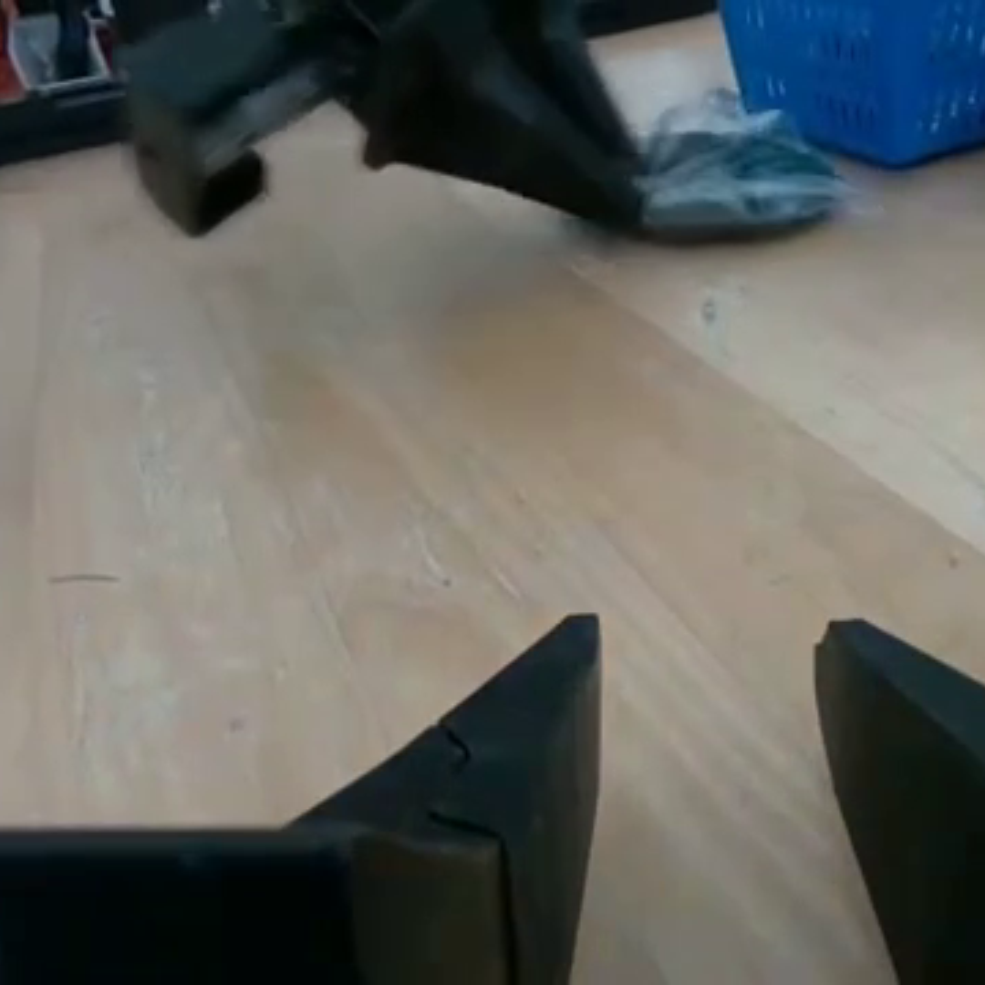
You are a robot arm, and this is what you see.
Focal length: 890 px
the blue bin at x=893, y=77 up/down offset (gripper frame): Up 8.0 cm
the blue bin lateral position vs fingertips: Right 7.2 cm
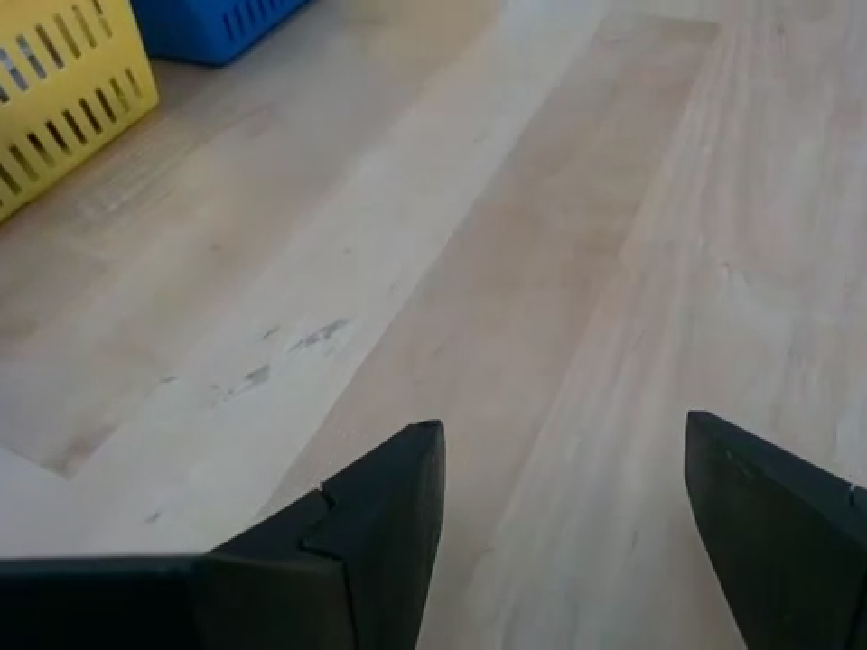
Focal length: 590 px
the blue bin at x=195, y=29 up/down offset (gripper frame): Up 9.0 cm
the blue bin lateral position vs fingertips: Left 13.3 cm
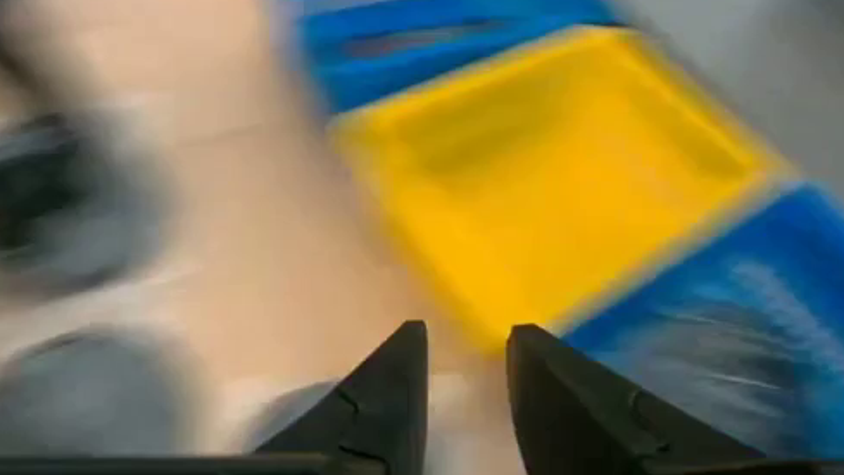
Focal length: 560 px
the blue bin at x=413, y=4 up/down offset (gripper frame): Up 7.4 cm
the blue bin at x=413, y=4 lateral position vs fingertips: Left 0.8 cm
